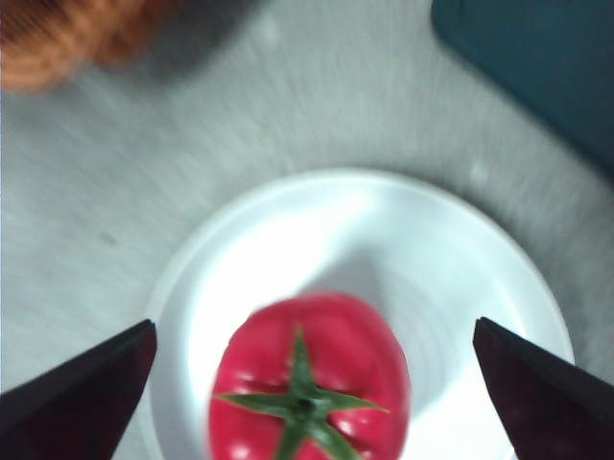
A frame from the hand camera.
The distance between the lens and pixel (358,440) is 14 cm.
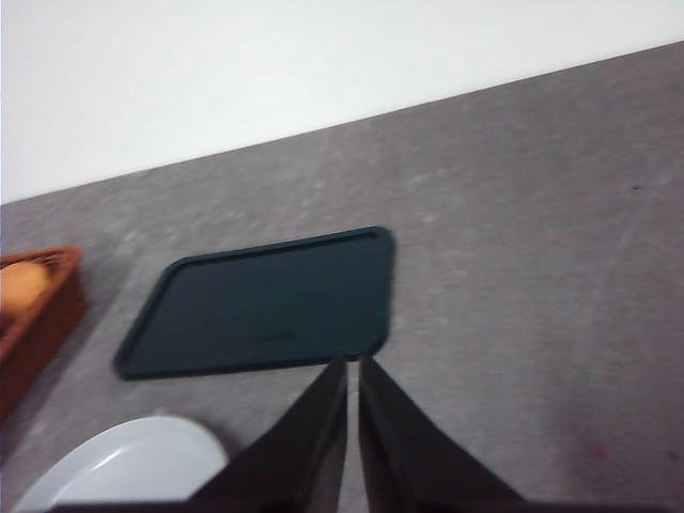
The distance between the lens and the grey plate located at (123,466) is 36 cm.
